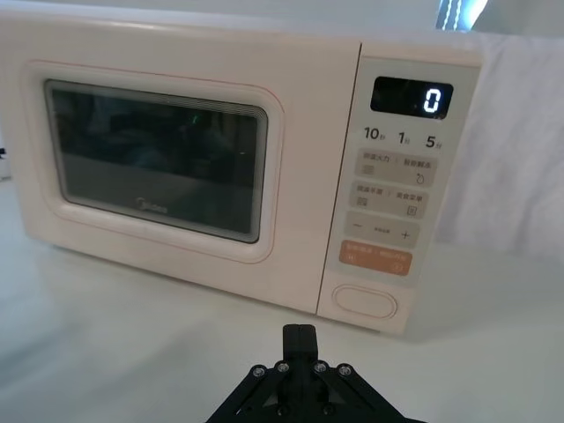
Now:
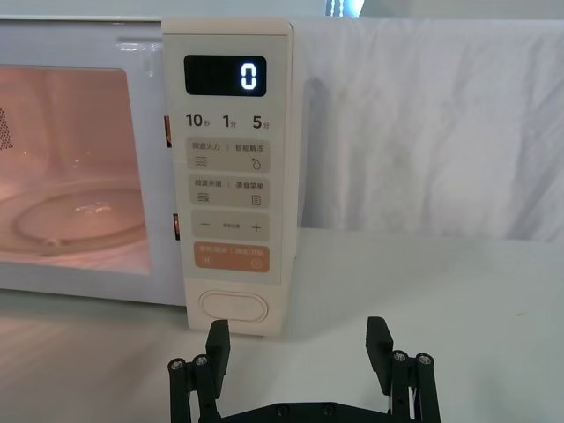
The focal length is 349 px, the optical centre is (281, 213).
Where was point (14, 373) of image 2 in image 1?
[174, 328]
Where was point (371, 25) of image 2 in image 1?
[498, 42]
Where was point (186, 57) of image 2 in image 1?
[377, 78]
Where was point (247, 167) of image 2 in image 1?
[410, 180]
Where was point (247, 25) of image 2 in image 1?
[442, 55]
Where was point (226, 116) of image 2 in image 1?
[401, 133]
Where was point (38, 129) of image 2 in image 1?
hidden
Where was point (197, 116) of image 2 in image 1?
[375, 130]
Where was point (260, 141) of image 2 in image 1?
[429, 159]
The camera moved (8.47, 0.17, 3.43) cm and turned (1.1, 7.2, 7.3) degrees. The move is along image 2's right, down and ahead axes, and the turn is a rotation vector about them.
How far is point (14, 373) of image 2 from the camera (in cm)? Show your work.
Match in image 1: (174, 328)
Lens distortion: small
With the camera's turn undone = (174, 328) rotated by (-1.1, -7.2, -7.3) degrees = (140, 357)
Disparity in x = 140 - 14 = 126 px
Pixels from centre = 140 - 281 = -141 px
Depth = (focal length * move right - pixels from centre * move ahead) / disparity = (349 * 8.47 - (-141) * 3.43) / 126 = (2956.03 - (-483.63)) / 126 = 3439.66 / 126 = 27.3 cm
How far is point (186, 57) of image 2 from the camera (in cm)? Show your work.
Match in image 1: (377, 78)
Lens distortion: small
With the camera's turn undone = (377, 78) rotated by (-1.1, -7.2, -7.3) degrees = (314, 81)
Disparity in x = 314 - 186 = 128 px
Pixels from centre = 314 - 281 = 33 px
Depth = (focal length * move right - pixels from centre * move ahead) / disparity = (349 * 8.47 - 33 * 3.43) / 128 = (2956.03 - 113.19) / 128 = 2842.84 / 128 = 22.2 cm
